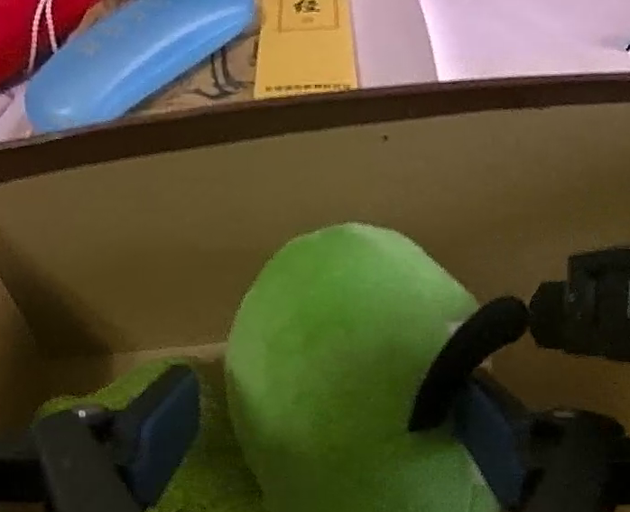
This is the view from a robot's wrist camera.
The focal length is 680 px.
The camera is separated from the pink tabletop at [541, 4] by 41.2 centimeters.
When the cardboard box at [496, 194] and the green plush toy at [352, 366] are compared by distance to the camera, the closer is the green plush toy.
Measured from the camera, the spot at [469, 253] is 22.3 centimeters away.
